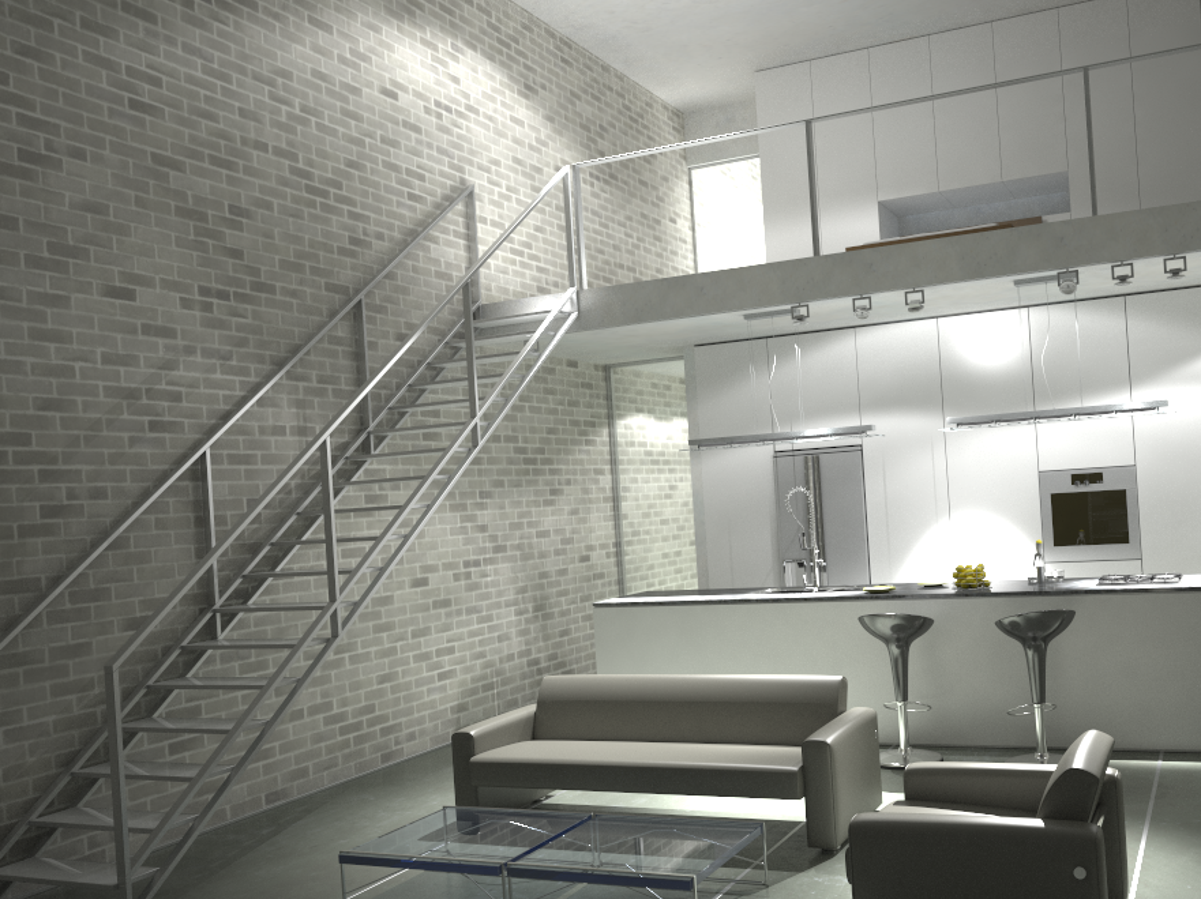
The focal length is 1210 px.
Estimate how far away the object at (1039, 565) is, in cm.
798.9
